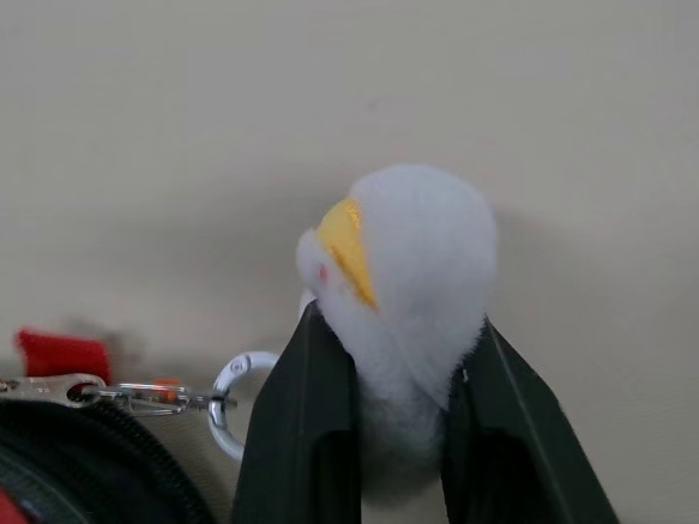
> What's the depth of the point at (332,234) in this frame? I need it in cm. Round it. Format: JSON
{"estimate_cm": 7}
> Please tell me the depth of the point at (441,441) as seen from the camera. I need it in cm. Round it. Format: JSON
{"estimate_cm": 7}
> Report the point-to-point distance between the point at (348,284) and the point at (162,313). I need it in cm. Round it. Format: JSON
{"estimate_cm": 8}
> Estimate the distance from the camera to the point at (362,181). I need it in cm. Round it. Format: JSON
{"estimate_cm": 8}
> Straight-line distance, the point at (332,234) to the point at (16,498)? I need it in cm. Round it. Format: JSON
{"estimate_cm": 9}
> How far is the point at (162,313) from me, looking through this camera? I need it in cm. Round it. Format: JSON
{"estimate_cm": 13}
